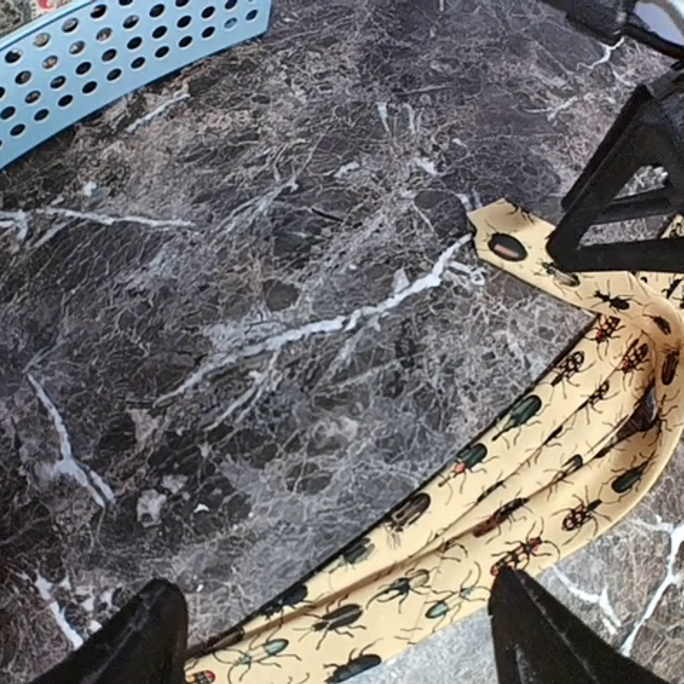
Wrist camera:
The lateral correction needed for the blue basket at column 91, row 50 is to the left.
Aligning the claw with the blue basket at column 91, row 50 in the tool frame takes 12 centimeters to the left and 14 centimeters up.
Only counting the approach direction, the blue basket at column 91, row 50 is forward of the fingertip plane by 17 centimeters.
